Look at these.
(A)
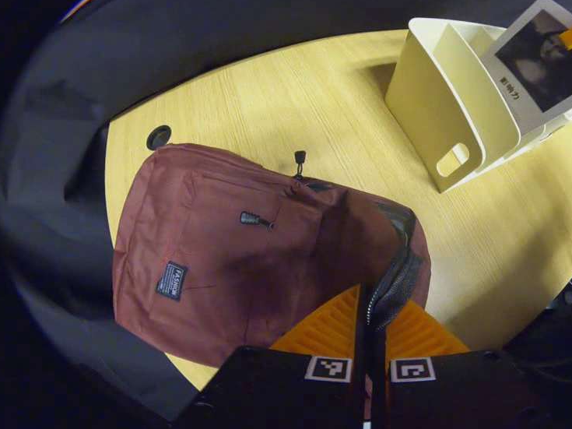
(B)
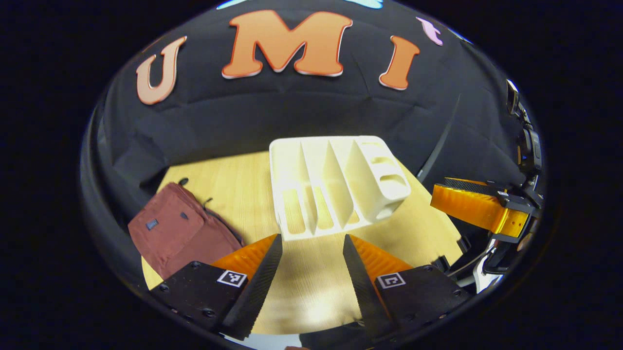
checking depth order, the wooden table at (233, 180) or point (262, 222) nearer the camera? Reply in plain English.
Point (262, 222), it seems.

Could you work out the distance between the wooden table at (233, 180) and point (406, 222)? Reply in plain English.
roughly 25.2 in

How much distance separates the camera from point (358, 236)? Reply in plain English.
Estimated at 15.7 in.

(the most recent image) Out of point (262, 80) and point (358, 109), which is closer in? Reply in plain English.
Point (262, 80).

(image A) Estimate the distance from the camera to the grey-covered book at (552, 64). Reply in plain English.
Looks like 4.4 in.

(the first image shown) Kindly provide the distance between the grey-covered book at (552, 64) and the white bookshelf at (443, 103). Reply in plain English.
Around 7.3 in, point to point.

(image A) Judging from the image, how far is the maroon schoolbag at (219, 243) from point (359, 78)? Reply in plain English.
Estimated: 16.6 in.

